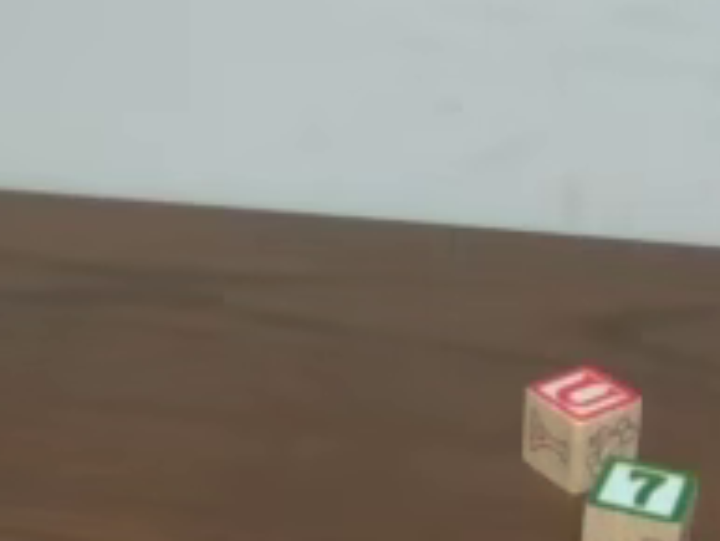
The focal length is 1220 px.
Of the point at (x=587, y=229) and the point at (x=665, y=430), the lower depth value goes to the point at (x=665, y=430).
In camera coordinates, the point at (x=442, y=270) has a depth of 57.4 centimetres.
Measured from the camera, the point at (x=520, y=251) is 59.4 centimetres away.
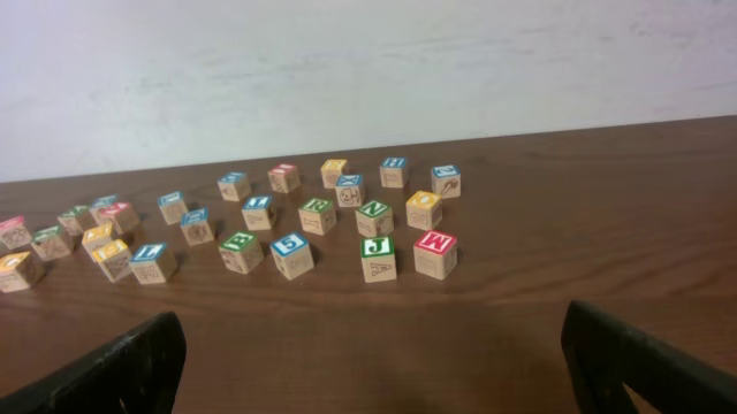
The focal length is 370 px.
Of the point at (x=637, y=150) and the point at (x=114, y=329), the lower depth value goes to the point at (x=114, y=329).
In camera coordinates, the point at (x=222, y=161) has a depth of 64.8 centimetres.
Measured from the camera, the point at (x=32, y=208) is 59.5 centimetres away.
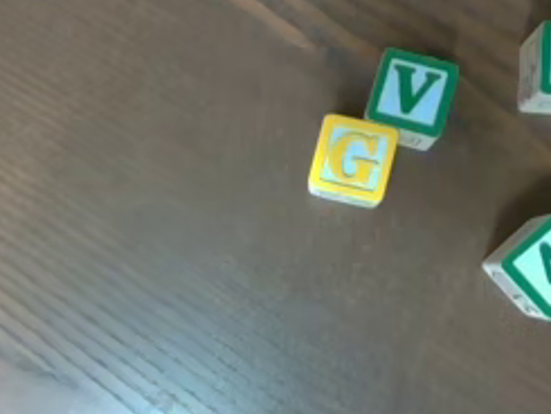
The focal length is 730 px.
In camera coordinates, the point at (x=390, y=397) has a depth of 31.2 centimetres.
Measured from the camera, the point at (x=14, y=300) is 32.3 centimetres away.
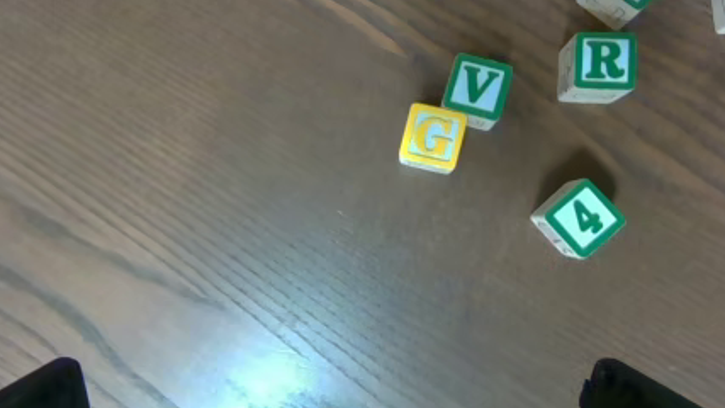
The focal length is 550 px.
In camera coordinates, the point at (x=116, y=245) has a depth of 33.0 centimetres.
Measured from the camera, the point at (x=488, y=48) is 31.9 centimetres away.
